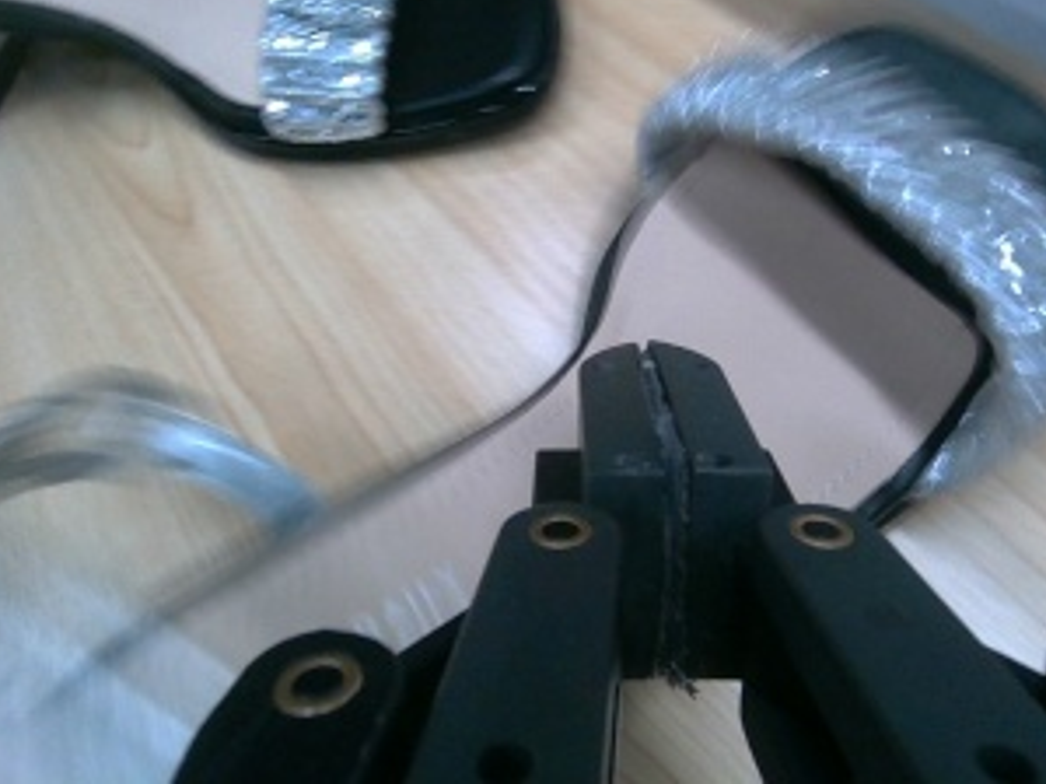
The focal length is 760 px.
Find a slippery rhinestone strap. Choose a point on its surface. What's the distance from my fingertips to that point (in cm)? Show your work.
Where the fingertips would meet: pixel (638, 406), depth ≈ 11.2 cm
Slippery rhinestone strap: pixel (330, 1), depth ≈ 18.6 cm
Ahead = object depth − fingertip depth = 18.6 − 11.2 = 7.4 cm
Right of the fingertips ≈ -7.0 cm
Down from the fingertips ≈ -9.5 cm
Straight-line distance = √(ahead² + right² + down²) = √(7.4² + (-7.0)² + (-9.5)²) = 13.9 cm
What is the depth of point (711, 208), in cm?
16.5
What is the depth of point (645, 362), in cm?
11.0
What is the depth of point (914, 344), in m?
0.130
